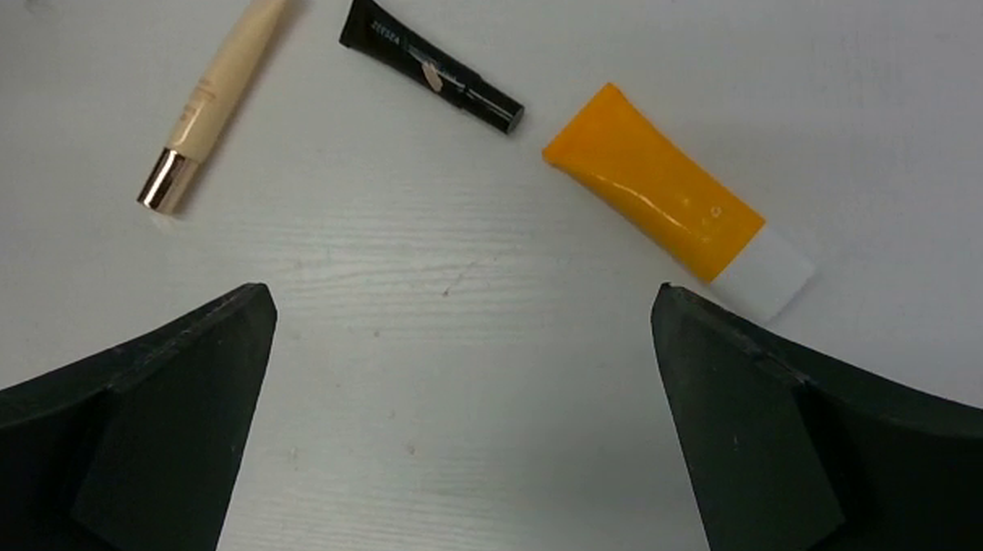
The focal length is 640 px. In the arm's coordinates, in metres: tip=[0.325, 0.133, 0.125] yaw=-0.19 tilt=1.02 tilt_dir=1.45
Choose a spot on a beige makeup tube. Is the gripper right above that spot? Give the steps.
Beige makeup tube: pixel (221, 89)
Spot straight below the gripper: (498, 307)
Gap right in the picture ~ -0.127 m
Gap up in the picture ~ 0.101 m
Picture right, in the arm's axes = (cos(yaw), sin(yaw)) = (cos(-0.19), sin(-0.19)) = (0.982, -0.189)
Picture up, in the arm's axes = (-sin(yaw), cos(yaw)) = (0.189, 0.982)
Move = gap right * picture right + gap up * picture up = -0.127 * (0.982, -0.189) + 0.101 * (0.189, 0.982) = (-0.106, 0.123) m
Target = tip + move = (0.325, 0.133) + (-0.106, 0.123) = (0.219, 0.256) m
Distance to move = sqrt((-0.106)**2 + 0.123**2) = 0.162 m
Lined up (within 0.02 m)? 0.162 >= 0.02, so no
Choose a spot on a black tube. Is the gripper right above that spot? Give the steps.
Black tube: pixel (372, 33)
Spot straight below the gripper: (498, 307)
Gap right in the picture ~ -0.056 m
Gap up in the picture ~ 0.125 m
Picture right, in the arm's axes = (cos(yaw), sin(yaw)) = (cos(-0.19), sin(-0.19)) = (0.982, -0.189)
Picture up, in the arm's axes = (-sin(yaw), cos(yaw)) = (0.189, 0.982)
Move = gap right * picture right + gap up * picture up = -0.056 * (0.982, -0.189) + 0.125 * (0.189, 0.982) = (-0.031, 0.133) m
Target = tip + move = (0.325, 0.133) + (-0.031, 0.133) = (0.294, 0.266) m
Distance to move = sqrt((-0.031)**2 + 0.133**2) = 0.137 m
Lined up (within 0.02 m)? 0.137 >= 0.02, so no
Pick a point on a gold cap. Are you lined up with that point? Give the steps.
Gold cap: pixel (174, 172)
Spot straight below the gripper: (498, 307)
Gap right in the picture ~ -0.148 m
Gap up in the picture ~ 0.061 m
Picture right, in the arm's axes = (cos(yaw), sin(yaw)) = (cos(-0.19), sin(-0.19)) = (0.982, -0.189)
Picture up, in the arm's axes = (-sin(yaw), cos(yaw)) = (0.189, 0.982)
Move = gap right * picture right + gap up * picture up = -0.148 * (0.982, -0.189) + 0.061 * (0.189, 0.982) = (-0.134, 0.088) m
Target = tip + move = (0.325, 0.133) + (-0.134, 0.088) = (0.191, 0.221) m
Distance to move = sqrt((-0.134)**2 + 0.088**2) = 0.160 m
Lined up (within 0.02 m)? 0.160 >= 0.02, so no
